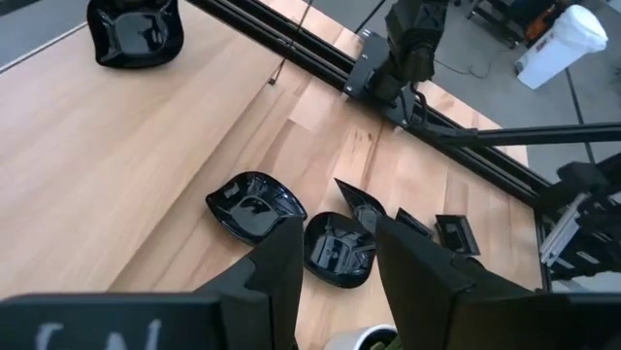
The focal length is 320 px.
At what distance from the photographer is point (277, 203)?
348 millimetres

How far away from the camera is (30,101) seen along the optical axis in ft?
0.927

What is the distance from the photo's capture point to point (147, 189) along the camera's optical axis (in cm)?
28.7

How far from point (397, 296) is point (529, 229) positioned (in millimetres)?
584

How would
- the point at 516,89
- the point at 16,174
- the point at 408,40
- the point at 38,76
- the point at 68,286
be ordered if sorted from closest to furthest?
the point at 68,286, the point at 16,174, the point at 38,76, the point at 408,40, the point at 516,89

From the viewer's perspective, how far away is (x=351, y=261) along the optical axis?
1.148 ft

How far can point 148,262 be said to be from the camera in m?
0.298

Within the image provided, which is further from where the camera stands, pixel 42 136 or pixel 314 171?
pixel 314 171

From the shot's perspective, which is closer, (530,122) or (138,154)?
(138,154)

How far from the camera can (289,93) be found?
0.483 m

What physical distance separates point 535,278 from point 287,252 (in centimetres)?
56.5

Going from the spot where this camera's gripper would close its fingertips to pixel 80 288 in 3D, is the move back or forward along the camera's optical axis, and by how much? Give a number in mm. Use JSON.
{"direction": "forward", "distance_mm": 123}

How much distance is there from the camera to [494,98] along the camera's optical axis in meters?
2.649

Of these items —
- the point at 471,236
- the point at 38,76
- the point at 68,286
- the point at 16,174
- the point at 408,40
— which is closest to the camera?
the point at 68,286

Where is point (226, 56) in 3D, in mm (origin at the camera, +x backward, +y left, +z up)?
(-405, 112, 157)

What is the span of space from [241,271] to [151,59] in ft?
1.167

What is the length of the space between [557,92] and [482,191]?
359.3cm

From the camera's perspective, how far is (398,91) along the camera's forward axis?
1.671ft

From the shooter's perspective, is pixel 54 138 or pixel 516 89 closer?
pixel 54 138

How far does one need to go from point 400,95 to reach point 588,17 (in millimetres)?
3339

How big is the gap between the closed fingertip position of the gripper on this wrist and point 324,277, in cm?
24.1

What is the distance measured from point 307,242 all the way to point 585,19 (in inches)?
138.96

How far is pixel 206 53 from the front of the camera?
0.393 m

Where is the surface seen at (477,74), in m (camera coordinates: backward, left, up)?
(-2.749, -1.455, 0.915)

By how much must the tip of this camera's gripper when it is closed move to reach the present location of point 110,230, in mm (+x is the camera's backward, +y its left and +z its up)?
(-149, 179, -25)

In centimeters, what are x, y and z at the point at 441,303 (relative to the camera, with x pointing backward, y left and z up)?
(-6.3, -2.6, -2.5)

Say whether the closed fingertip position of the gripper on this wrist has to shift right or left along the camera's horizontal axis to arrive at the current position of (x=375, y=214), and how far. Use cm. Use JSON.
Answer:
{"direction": "right", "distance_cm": 7.2}
